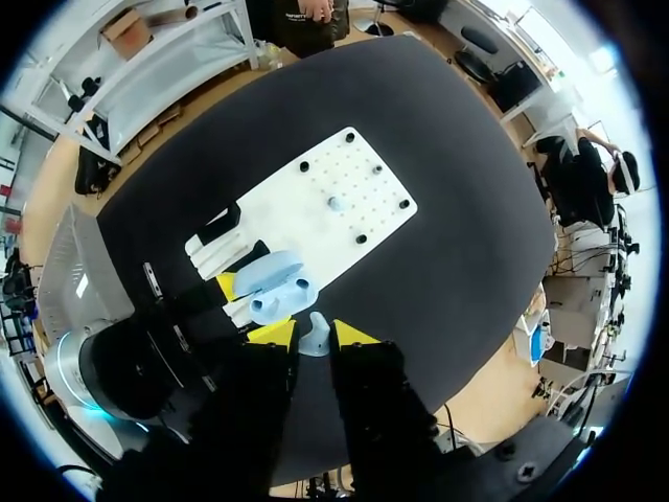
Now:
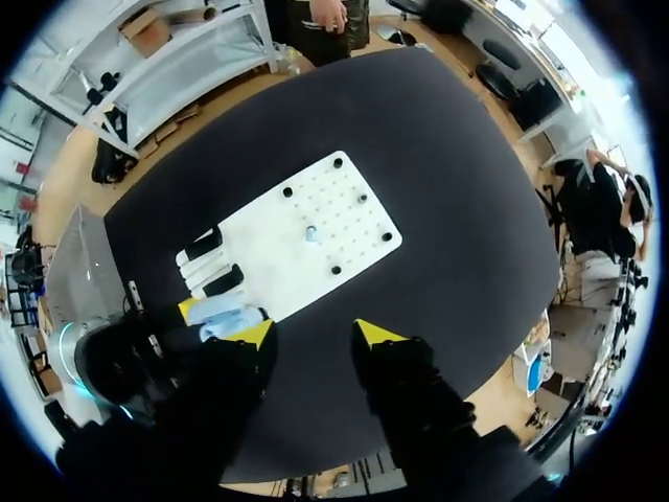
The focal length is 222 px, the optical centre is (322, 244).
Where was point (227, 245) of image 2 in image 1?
[244, 225]
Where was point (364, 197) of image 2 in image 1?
[379, 168]
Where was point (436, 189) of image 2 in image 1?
[440, 161]
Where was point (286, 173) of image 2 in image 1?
[299, 149]
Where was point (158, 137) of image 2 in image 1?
[140, 141]
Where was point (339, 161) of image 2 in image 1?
[351, 136]
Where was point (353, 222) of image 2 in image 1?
[371, 192]
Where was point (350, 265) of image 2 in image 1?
[373, 233]
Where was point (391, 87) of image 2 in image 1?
[387, 70]
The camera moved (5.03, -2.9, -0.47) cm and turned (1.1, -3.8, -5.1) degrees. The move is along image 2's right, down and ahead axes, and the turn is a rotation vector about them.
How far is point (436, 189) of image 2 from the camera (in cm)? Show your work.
In image 1: (440, 161)
Lens distortion: too large to triangulate
Estimated depth: about 30.3 cm
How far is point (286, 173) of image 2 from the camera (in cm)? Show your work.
In image 1: (299, 149)
Lens distortion: too large to triangulate
Estimated depth: about 30.2 cm
